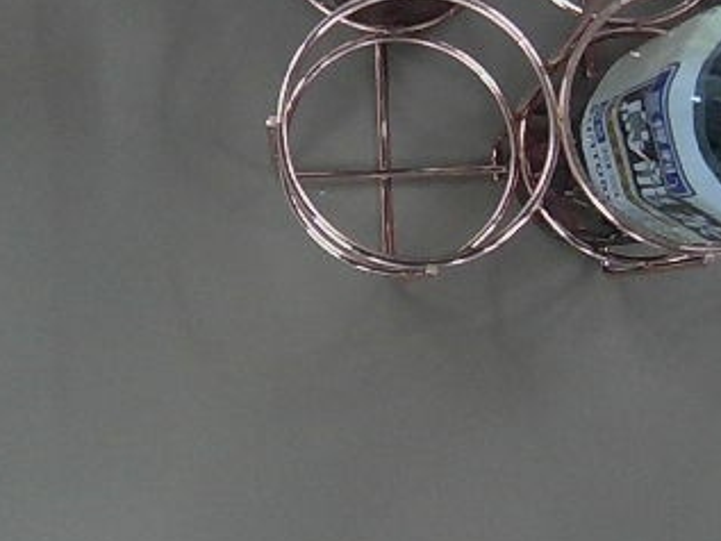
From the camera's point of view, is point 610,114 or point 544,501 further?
point 544,501

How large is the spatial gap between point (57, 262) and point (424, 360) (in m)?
0.152

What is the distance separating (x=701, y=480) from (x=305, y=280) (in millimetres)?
177

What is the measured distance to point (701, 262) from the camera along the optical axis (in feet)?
1.400

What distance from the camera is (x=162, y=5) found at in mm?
429

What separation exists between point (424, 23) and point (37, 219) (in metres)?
0.173

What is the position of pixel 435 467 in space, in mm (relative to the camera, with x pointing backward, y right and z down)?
(-426, 30, 78)

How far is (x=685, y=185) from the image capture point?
26.7cm

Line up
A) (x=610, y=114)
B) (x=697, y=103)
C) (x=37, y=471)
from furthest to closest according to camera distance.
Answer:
(x=37, y=471)
(x=610, y=114)
(x=697, y=103)

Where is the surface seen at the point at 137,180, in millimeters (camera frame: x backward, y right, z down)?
(-425, -90, -36)

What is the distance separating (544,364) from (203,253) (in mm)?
144

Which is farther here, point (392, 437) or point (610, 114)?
point (392, 437)

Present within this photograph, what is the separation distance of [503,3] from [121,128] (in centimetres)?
16.6

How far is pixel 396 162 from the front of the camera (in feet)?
1.416

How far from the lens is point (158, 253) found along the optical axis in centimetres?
42.4

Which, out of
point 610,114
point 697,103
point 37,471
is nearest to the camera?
point 697,103

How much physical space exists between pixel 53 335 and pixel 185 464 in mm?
73

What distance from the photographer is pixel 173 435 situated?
0.421 m

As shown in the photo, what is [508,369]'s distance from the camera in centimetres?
43.0

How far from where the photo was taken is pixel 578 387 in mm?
431

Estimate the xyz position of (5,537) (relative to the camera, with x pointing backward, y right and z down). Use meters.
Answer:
(-0.416, -0.138, 0.103)

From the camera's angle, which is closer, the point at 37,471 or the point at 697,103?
the point at 697,103

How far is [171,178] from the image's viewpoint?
0.426 metres
